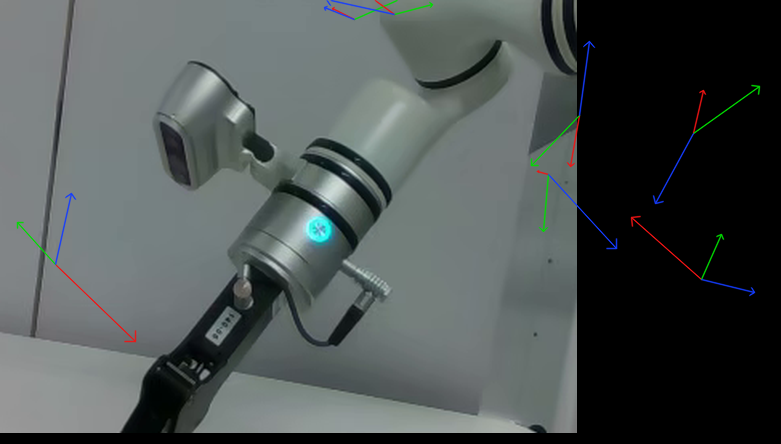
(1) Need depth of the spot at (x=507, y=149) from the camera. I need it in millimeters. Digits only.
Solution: 750
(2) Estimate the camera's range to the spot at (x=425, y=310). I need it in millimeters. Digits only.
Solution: 773
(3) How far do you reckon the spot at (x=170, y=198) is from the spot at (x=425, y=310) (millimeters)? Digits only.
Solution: 218
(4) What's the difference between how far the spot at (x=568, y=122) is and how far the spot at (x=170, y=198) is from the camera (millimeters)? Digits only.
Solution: 1172
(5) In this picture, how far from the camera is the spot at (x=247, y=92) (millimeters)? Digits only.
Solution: 754
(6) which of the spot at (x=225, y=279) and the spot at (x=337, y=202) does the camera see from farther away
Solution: spot at (x=225, y=279)
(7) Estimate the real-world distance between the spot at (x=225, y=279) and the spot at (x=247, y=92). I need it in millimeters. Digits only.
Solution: 150
